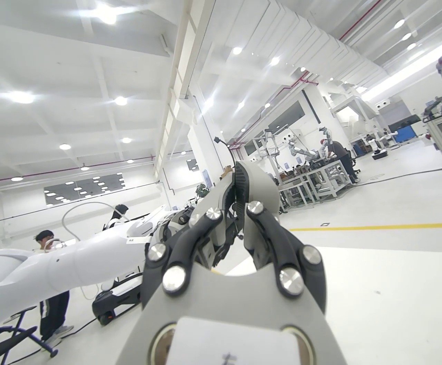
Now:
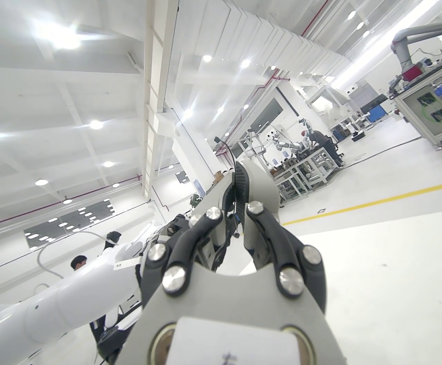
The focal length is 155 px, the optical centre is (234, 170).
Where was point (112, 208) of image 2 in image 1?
[123, 182]
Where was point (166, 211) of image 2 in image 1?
[172, 194]
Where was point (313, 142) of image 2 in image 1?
[330, 153]
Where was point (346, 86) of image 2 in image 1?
[377, 100]
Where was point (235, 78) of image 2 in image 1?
[261, 74]
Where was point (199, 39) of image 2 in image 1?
[233, 30]
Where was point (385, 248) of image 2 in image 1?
[384, 277]
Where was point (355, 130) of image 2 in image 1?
[378, 148]
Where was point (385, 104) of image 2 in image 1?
[416, 126]
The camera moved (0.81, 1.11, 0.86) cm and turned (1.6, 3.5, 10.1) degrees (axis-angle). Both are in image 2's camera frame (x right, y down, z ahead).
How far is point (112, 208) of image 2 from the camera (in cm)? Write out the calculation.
In image 1: (123, 182)
Lens distortion: small
Without the rotation = (123, 182) rotated by (-1.6, -3.5, -10.1) degrees = (112, 208)
Disparity in x = 112 − 112 = 0 px, too small to triangulate
Depth by eye ≈ 562.4 cm
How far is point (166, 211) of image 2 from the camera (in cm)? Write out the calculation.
In image 1: (172, 194)
Lens distortion: small
Without the rotation = (172, 194) rotated by (-1.6, -3.5, -10.1) degrees = (166, 211)
Disparity in x = 166 − 166 = 0 px, too small to triangulate
Depth by eye ≈ 600.3 cm
